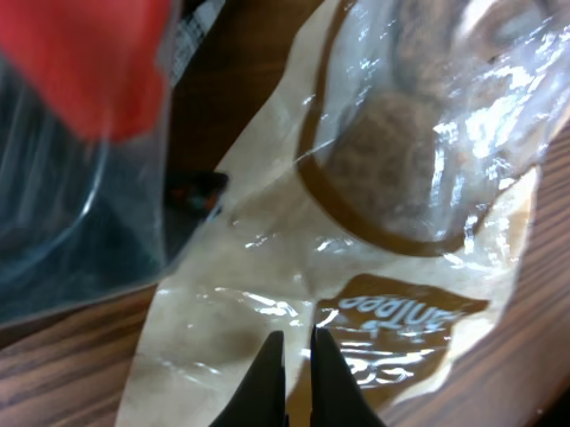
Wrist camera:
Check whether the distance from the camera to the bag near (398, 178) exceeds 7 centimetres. yes
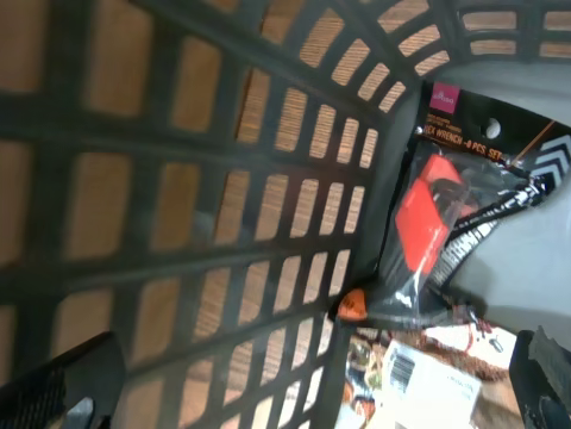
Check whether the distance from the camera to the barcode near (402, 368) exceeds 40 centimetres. no
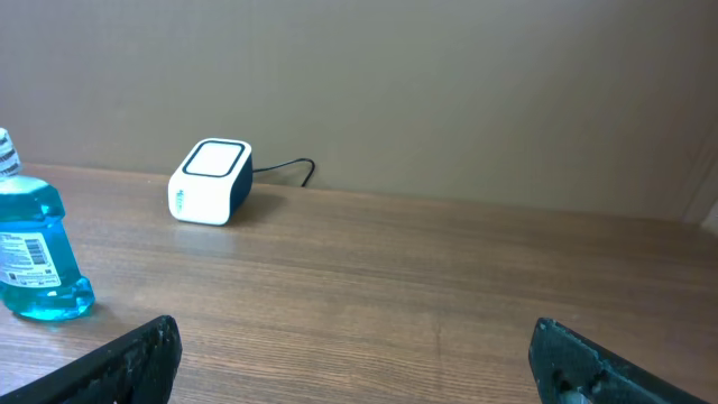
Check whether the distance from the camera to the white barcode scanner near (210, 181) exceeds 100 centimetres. no
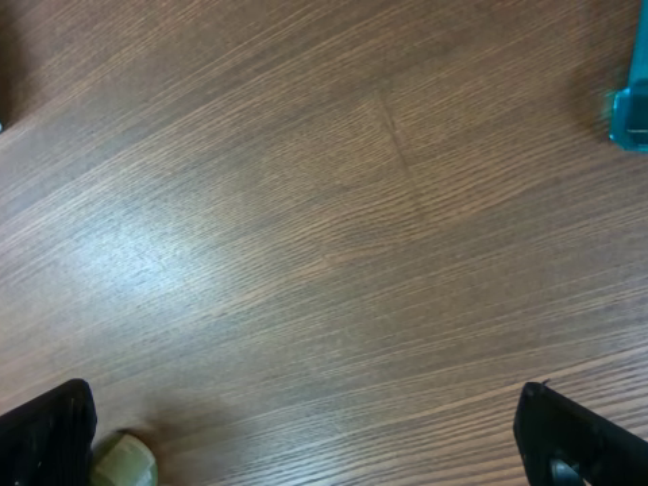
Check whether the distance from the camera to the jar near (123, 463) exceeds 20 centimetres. yes
